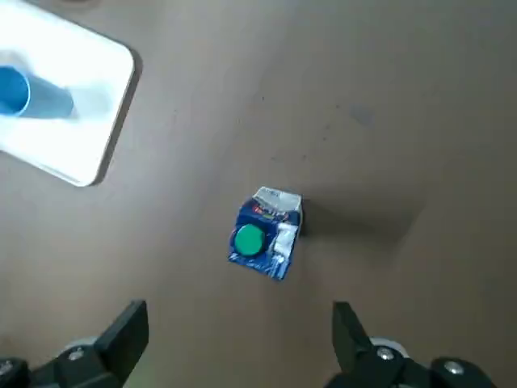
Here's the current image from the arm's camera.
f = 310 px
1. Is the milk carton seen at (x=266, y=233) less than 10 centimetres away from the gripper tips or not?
no
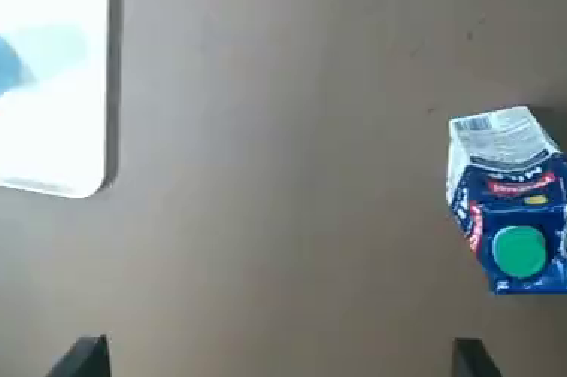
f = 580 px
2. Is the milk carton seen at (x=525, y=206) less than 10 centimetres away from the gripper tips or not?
no
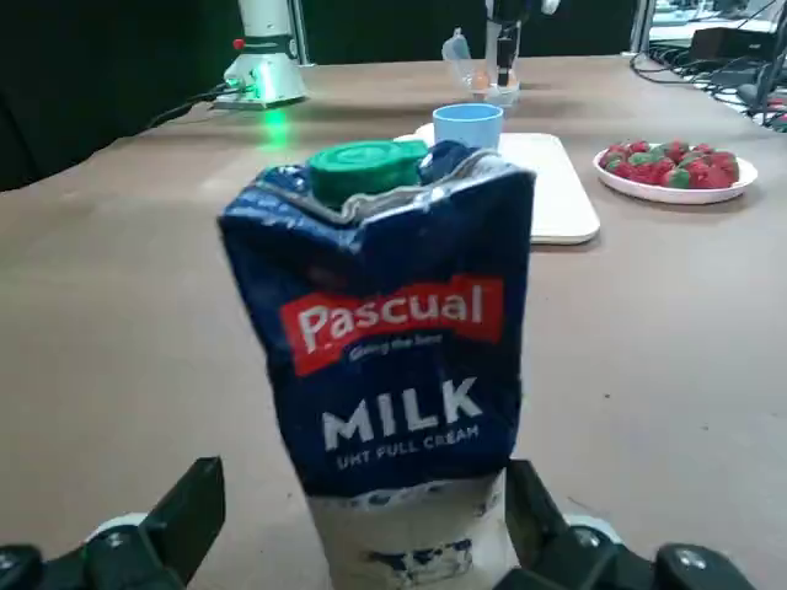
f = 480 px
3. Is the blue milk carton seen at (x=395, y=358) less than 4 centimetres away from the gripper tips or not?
no
